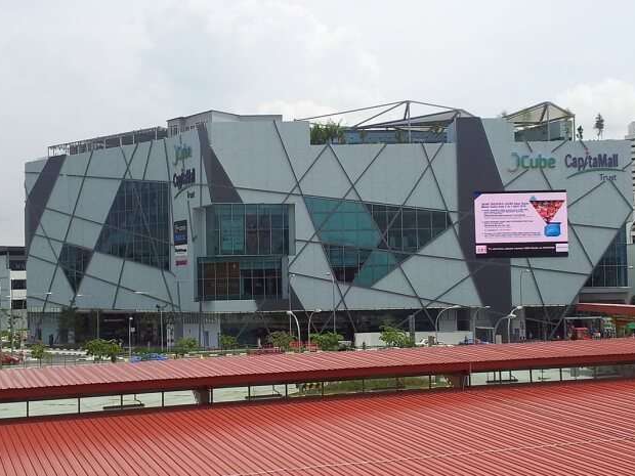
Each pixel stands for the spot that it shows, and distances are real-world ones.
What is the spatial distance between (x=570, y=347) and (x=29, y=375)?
71.7ft

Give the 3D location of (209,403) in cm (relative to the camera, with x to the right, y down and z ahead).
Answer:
(-370, 568, 3332)

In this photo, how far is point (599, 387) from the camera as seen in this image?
35416 millimetres

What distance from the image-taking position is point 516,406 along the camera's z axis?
3138 centimetres

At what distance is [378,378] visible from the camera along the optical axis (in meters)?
35.4

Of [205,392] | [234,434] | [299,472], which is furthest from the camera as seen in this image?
[205,392]

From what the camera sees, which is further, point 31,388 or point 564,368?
point 564,368

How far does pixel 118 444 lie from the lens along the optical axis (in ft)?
86.7

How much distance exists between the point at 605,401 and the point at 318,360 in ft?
35.2

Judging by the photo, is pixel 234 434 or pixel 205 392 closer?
pixel 234 434

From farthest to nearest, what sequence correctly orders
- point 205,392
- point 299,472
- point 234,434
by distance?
point 205,392
point 234,434
point 299,472

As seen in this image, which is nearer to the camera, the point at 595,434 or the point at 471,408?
the point at 595,434

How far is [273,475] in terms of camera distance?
22471mm

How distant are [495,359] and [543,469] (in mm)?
14155

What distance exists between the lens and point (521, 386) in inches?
1439

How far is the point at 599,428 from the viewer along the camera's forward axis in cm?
2716

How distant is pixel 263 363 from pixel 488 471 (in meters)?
15.4

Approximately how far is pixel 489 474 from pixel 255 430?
27.6 feet

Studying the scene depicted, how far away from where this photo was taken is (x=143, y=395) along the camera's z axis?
33.1 meters

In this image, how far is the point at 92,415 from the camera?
103 ft

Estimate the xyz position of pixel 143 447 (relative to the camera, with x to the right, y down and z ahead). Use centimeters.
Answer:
(-462, 559, 2593)

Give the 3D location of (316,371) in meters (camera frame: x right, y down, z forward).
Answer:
(-0.02, 4.65, 33.97)

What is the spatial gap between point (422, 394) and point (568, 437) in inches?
370
